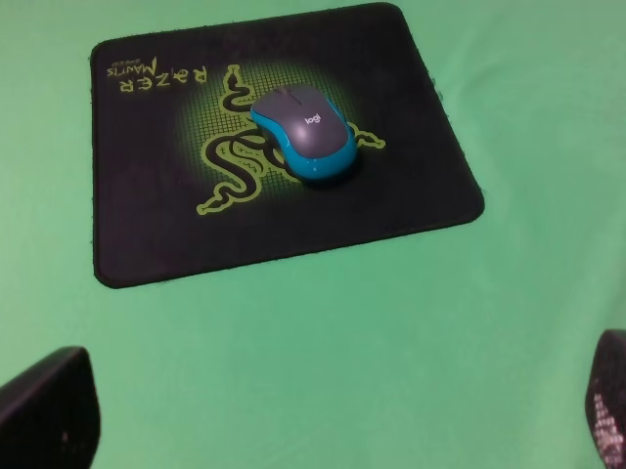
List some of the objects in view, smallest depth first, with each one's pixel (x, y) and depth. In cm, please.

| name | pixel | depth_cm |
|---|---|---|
| blue computer mouse | [316, 142] | 41.5 |
| black mouse pad | [186, 184] | 43.5 |

